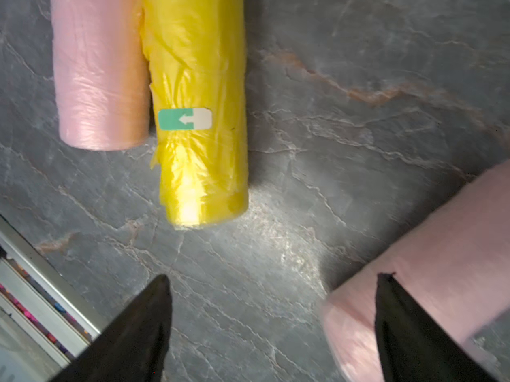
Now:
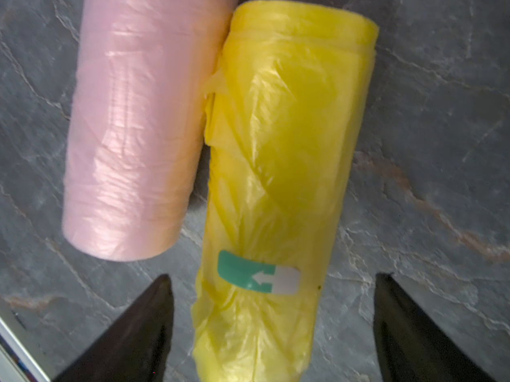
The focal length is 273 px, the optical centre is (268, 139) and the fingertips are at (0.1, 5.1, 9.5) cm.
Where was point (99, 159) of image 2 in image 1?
[72, 70]
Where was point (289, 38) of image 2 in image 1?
out of view
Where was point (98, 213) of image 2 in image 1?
[78, 110]
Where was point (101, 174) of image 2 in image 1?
[75, 81]
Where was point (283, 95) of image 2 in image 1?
out of view
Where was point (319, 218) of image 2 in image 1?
[217, 71]
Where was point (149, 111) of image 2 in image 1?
[98, 33]
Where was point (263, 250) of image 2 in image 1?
[183, 100]
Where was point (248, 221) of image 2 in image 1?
[170, 84]
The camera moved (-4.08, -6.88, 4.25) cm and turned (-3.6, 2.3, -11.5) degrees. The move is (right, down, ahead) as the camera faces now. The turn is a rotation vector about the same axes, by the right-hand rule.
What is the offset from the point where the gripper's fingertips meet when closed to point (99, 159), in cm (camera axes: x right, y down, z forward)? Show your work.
Same point in image 1: (72, 70)
Lens distortion: small
Corrected for the turn = (72, 70) rotated by (3.6, -2.3, 11.5) degrees = (71, 8)
Parallax in y = 8 - 159 = -151 px
Pixels from centre = 8 - 139 = -131 px
Depth = (focal length * move down - pixels from centre * move ahead) / parallax = (273 * (-6.88) - (-131) * 4.25) / (-151) = (-1878.24 - (-556.75)) / (-151) = -1321.49 / (-151) = 8.8 cm
Right of the camera = (x - centre x) * depth / focal length = (99 - 268) * 8.8 / 273 = -5.4 cm
Down from the camera = (y - centre y) * depth / focal length = (159 - 139) * 8.8 / 273 = 0.6 cm
Offset = (right, down, depth) - fingertips = (-5.4, 0.6, 8.8) - (0.1, 5.1, 9.5) = (-5.5, -4.5, -0.7) cm
If I closed now, would that point be between the fingertips? no
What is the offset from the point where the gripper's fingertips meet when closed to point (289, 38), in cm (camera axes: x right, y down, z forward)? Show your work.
Same point in image 1: out of view, so can't triangulate
Depth by eye ~ 8.1 cm
Right of the camera ~ 0.6 cm
Down from the camera ~ -2.8 cm
Offset = (right, down, depth) - fingertips = (0.6, -2.8, 8.1) - (0.1, 5.1, 9.5) = (0.5, -7.9, -1.4) cm
If I closed now, would that point be between the fingertips? no
